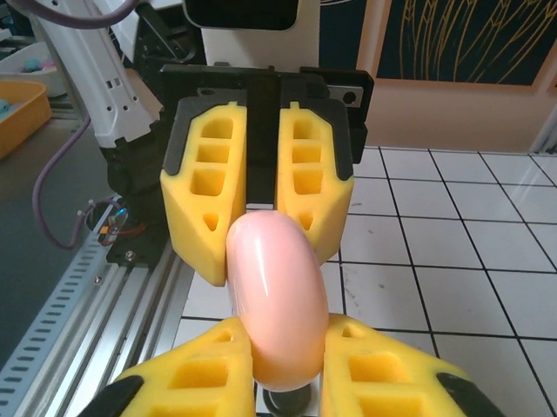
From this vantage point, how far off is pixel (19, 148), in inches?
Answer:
26.6 in.
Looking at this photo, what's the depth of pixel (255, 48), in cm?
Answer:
Roughly 15.3 cm from the viewpoint.
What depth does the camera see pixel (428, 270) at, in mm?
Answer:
I'd say 471 mm.
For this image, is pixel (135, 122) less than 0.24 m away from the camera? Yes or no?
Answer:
No
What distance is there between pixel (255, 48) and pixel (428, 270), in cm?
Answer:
Straight line: 41.4 cm.
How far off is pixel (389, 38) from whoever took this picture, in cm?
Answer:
63.4 cm from the camera.
